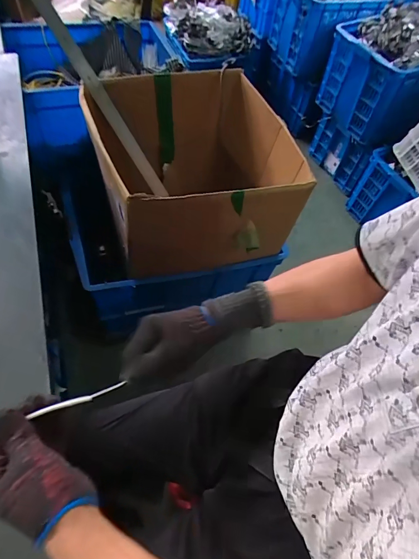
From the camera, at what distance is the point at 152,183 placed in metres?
1.197

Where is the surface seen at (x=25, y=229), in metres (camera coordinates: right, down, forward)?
(-0.381, -0.104, 0.722)

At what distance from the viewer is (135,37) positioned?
4.441 ft

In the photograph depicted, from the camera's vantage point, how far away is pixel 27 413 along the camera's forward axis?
1.253 ft

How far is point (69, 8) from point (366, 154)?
1.543 meters

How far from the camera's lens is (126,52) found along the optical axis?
4.546 feet

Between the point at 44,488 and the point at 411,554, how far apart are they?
29.7cm

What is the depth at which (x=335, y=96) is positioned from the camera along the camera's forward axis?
1951mm

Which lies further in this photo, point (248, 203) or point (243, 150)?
point (243, 150)

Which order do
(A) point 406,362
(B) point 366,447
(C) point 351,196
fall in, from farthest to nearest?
1. (C) point 351,196
2. (B) point 366,447
3. (A) point 406,362

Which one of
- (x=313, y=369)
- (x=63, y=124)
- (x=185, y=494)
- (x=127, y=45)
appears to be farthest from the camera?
(x=127, y=45)

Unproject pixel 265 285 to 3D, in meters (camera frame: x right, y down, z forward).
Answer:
(0.078, 0.008, 0.484)

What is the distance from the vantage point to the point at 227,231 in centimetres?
93.4

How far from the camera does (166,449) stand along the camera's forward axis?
1.835ft

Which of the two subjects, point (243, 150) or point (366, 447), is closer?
point (366, 447)

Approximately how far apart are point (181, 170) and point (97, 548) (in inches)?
45.34

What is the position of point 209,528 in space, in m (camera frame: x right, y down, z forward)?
(0.000, 0.337, 0.474)

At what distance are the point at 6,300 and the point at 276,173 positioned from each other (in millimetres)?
862

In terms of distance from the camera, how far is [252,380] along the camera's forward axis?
0.519 m

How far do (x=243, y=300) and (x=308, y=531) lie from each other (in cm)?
26.0

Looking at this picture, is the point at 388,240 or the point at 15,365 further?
the point at 15,365

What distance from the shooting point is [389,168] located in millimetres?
1671

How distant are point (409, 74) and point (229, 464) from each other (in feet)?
5.708
